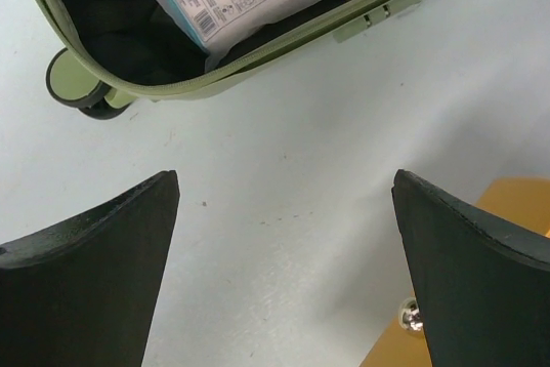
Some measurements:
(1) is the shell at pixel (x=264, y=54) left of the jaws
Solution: yes
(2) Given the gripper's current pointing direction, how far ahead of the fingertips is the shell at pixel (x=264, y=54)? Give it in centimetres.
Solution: roughly 13.1 cm
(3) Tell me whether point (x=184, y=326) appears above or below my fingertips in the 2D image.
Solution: below
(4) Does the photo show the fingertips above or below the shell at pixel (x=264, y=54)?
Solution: below
